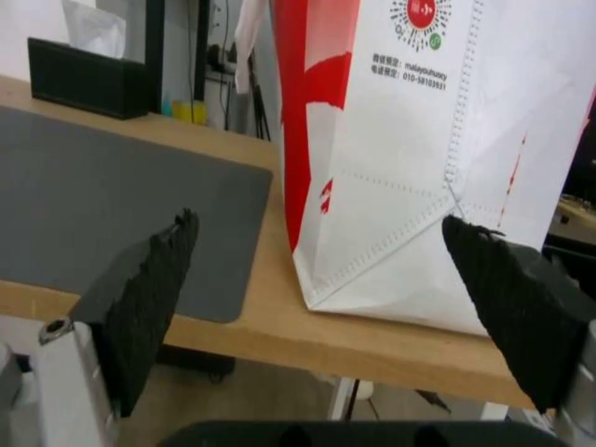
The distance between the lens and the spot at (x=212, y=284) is 27.3 cm.
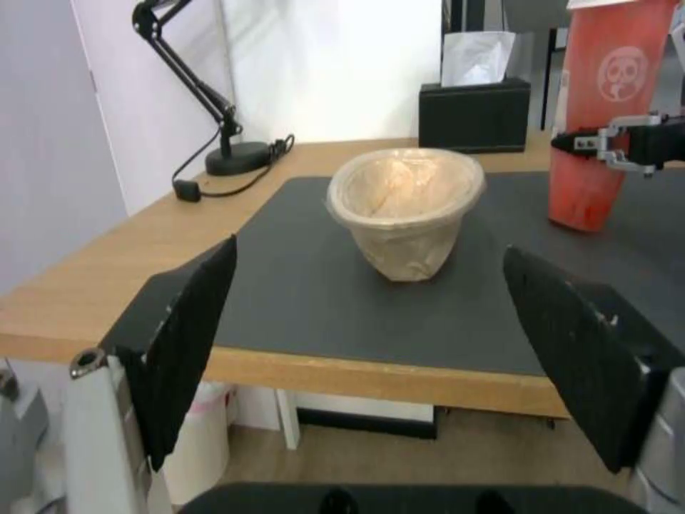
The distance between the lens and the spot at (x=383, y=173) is 42.1 cm.
